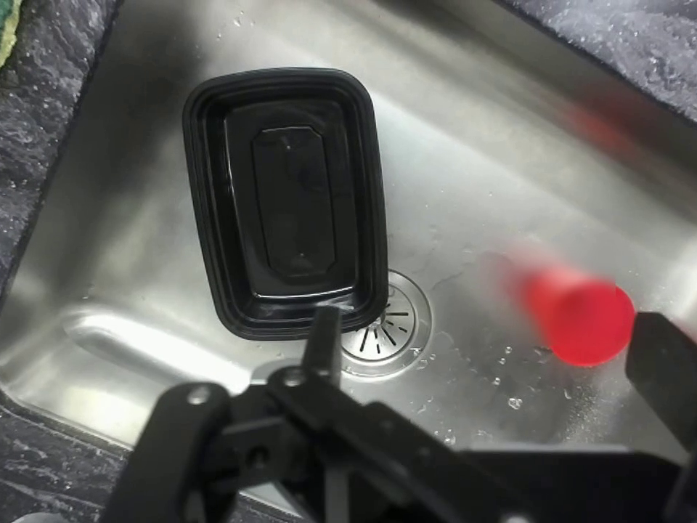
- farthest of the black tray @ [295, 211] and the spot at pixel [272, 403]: The black tray @ [295, 211].
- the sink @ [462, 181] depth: 48.2 cm.
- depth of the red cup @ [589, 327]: 43.6 cm.
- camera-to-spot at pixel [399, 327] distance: 52.9 cm.
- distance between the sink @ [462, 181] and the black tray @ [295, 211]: 15.4 cm.
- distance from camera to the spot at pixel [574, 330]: 43.8 cm.
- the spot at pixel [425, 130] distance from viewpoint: 46.8 cm.
